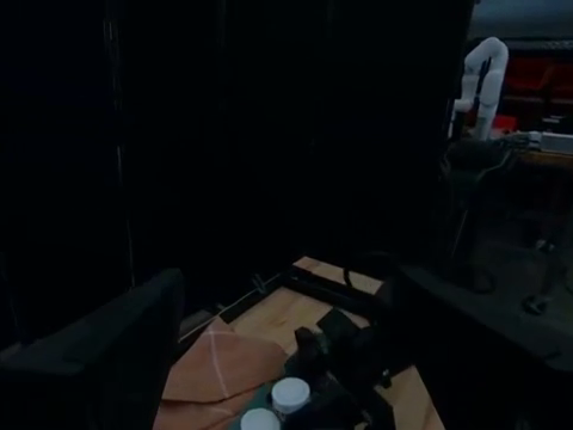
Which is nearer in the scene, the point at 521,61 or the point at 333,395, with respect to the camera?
the point at 333,395

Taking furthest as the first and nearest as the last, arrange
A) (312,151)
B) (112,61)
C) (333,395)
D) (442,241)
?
(312,151), (112,61), (442,241), (333,395)

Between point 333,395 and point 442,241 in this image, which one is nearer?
point 333,395

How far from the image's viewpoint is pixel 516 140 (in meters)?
2.41

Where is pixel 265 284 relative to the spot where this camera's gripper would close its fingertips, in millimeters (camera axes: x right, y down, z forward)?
(-53, 144, 798)

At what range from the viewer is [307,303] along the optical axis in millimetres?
884

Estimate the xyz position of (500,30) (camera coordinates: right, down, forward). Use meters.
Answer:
(2.424, -2.095, 4.553)

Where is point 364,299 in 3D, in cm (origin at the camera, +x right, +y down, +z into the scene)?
(17.7, 19.3, 89.6)

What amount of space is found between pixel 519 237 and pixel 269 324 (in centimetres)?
305.2

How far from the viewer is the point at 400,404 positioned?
63.1 centimetres

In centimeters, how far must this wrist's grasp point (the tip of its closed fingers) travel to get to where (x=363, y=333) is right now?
38.0

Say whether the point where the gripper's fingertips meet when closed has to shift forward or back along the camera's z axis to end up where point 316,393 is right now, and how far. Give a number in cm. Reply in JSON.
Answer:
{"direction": "forward", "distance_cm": 35.9}

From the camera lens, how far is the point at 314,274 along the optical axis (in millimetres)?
997

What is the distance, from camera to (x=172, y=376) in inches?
23.65

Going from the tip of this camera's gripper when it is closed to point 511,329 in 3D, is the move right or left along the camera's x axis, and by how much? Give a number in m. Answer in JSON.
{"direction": "right", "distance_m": 0.038}

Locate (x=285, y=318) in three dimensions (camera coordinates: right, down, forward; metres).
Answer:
(-0.003, 0.221, 0.826)

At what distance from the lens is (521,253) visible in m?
3.08

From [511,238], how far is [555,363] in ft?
11.92

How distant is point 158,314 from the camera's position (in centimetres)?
8.2

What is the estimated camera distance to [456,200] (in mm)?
558

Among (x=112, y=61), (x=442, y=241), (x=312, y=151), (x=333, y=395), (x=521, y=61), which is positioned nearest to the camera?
(x=333, y=395)

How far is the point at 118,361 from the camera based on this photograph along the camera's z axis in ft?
0.21

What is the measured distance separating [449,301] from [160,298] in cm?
6.2

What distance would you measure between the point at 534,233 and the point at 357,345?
10.620ft

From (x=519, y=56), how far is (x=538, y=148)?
6.294ft

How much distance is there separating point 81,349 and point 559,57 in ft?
15.14

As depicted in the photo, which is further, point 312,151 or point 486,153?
point 312,151
